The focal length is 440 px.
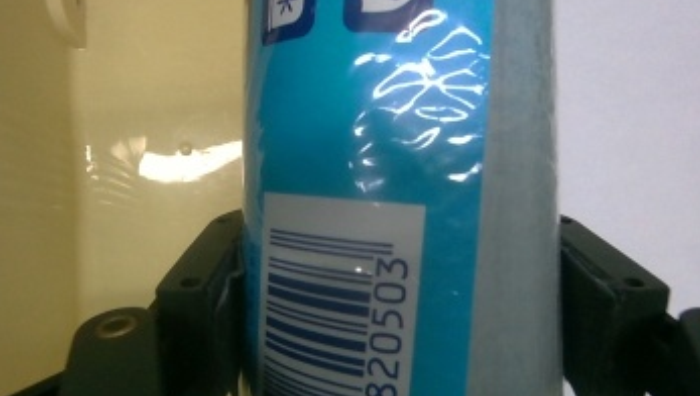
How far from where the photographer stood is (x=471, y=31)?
62 millimetres

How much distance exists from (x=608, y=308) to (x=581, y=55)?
368 mm

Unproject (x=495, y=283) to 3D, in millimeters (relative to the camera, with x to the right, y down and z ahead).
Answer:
(21, 12, 63)

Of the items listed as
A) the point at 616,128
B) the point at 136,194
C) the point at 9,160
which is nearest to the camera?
the point at 9,160

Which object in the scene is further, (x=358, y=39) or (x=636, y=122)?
(x=636, y=122)

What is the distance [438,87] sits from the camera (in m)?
0.062

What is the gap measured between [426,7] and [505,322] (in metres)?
0.046

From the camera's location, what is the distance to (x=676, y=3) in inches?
15.59

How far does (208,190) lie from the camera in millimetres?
300

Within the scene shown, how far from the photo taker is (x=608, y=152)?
375mm

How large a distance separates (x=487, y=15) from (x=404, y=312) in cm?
4.3

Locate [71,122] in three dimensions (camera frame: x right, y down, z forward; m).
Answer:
(-0.180, -0.049, 0.281)

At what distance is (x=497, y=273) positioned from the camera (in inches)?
2.50

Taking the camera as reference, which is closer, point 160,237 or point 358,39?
point 358,39

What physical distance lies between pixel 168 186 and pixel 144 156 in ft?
0.084

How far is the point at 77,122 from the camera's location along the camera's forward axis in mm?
284

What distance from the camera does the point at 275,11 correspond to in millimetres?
69

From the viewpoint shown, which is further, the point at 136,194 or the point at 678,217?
the point at 678,217

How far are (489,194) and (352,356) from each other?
30 mm

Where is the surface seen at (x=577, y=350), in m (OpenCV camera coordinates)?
(0.041, 0.027, 0.078)

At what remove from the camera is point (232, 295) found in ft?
0.249

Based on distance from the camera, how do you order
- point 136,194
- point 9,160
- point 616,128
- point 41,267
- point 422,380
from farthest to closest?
point 616,128 → point 136,194 → point 41,267 → point 9,160 → point 422,380
